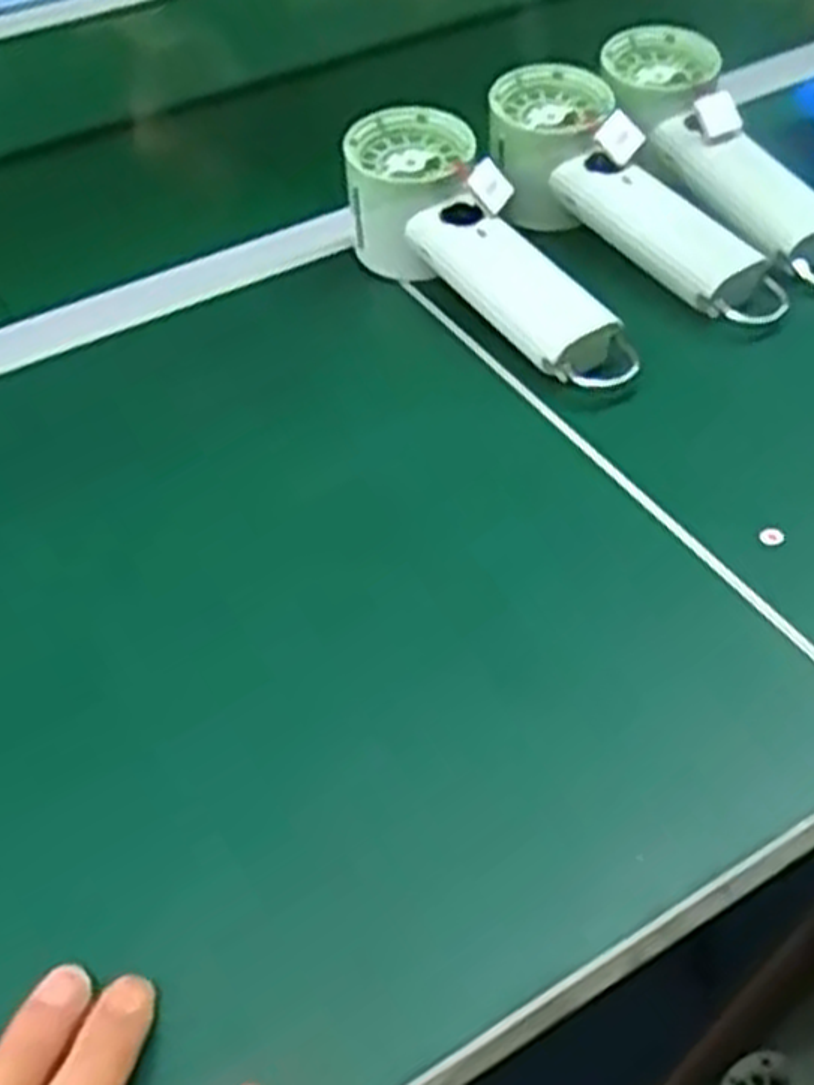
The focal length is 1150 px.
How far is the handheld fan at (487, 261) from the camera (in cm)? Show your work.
Edges: (377, 111), (595, 389)
Real size ≈ 16.7 cm
Size in pixels = √((595 − 377)² + (389 − 111)²) = 353 px
Distance = focal length × real size ÷ size in pixels = 1150 × 16.7 ÷ 353 = 54.4 cm
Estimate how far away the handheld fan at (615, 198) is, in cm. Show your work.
Edges: (514, 68), (748, 325)
Real size ≈ 17.4 cm
Size in pixels = √((748 − 514)² + (325 − 68)²) = 348 px
Distance = focal length × real size ÷ size in pixels = 1150 × 17.4 ÷ 348 = 57.5 cm
